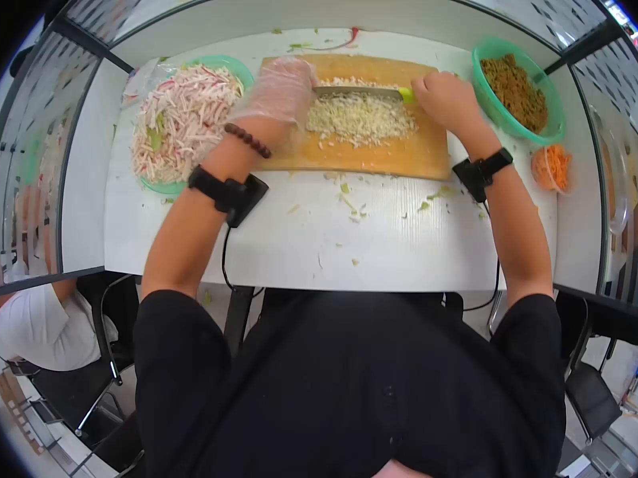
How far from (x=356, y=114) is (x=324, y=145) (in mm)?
66

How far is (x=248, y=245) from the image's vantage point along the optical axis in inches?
14.84

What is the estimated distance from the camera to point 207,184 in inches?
9.31

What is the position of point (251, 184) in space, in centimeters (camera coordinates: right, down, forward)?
(-8.5, -7.0, 29.7)

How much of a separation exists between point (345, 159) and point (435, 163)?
14.1 cm

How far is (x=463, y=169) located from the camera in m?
0.314

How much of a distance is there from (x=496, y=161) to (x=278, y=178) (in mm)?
311

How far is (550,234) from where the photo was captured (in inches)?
13.04

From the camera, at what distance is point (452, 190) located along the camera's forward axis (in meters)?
0.350

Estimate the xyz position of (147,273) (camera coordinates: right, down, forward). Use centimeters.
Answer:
(-20.0, 3.7, 23.3)

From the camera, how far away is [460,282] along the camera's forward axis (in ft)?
1.173

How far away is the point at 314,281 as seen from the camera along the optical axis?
1.220 feet

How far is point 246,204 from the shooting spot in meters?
0.304

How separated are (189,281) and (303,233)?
0.182 meters

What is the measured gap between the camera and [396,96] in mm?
313

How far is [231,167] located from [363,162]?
18.9 centimetres

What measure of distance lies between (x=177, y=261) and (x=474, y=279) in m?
0.438

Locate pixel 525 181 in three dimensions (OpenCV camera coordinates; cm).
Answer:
(39.5, -12.0, 33.9)
